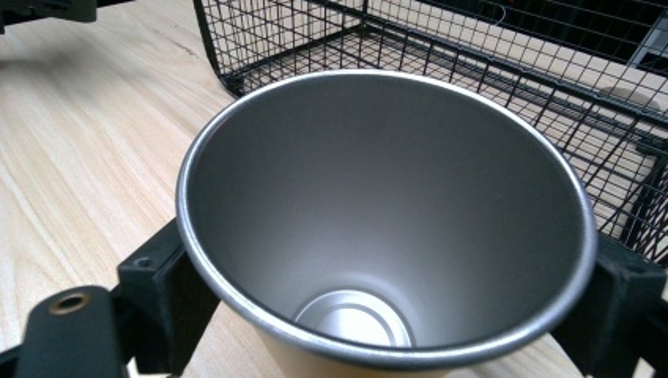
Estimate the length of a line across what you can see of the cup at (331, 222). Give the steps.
Physical size ≈ 7.2 cm
Edges: (179, 225), (591, 218)
Size in the image = √((591 - 179)² + (225 - 218)²) = 412 px
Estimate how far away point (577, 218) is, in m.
0.062
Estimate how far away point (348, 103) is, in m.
0.096
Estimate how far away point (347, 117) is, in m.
0.098
